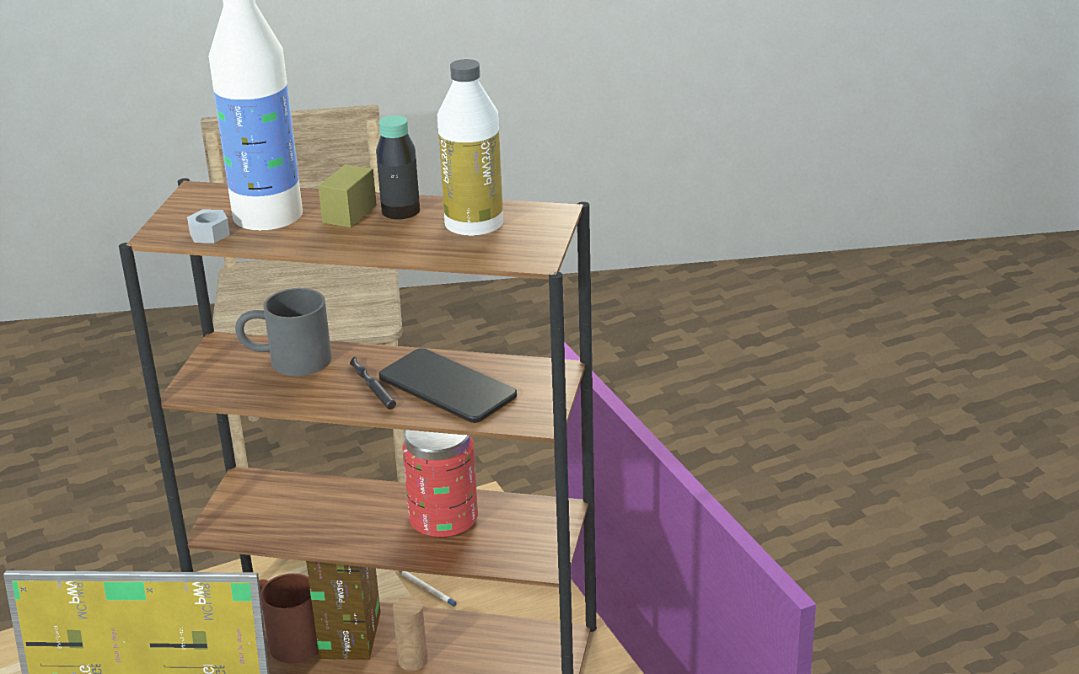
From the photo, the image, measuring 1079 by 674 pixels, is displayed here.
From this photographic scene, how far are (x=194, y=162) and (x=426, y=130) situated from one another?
66.3 cm

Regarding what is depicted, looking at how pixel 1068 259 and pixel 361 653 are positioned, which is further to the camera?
pixel 1068 259

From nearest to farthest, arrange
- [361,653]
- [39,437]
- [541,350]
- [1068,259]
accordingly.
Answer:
[361,653], [39,437], [541,350], [1068,259]

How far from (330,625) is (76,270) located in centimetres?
287.9

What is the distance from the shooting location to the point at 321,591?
1.919 meters

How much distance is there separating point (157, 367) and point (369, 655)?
2556 mm

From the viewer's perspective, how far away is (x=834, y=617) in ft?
11.118

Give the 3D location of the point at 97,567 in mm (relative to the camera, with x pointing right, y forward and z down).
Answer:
(-1022, 3617, 533)

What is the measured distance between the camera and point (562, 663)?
1835mm

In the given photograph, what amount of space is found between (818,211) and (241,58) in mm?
3368

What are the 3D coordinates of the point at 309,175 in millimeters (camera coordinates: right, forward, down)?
(-556, 3790, -391)

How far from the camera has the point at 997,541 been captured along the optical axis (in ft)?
11.792

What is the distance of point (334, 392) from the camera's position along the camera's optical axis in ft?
5.804

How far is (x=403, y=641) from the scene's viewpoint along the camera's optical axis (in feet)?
6.338

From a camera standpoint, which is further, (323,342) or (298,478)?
(298,478)

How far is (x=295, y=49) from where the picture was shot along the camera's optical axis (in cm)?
429.2

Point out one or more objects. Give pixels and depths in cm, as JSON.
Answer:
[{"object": "jar", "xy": [440, 482], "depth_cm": 181.0}, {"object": "cylinder", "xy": [410, 633], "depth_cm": 192.3}]

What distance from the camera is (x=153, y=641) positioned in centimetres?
187.2
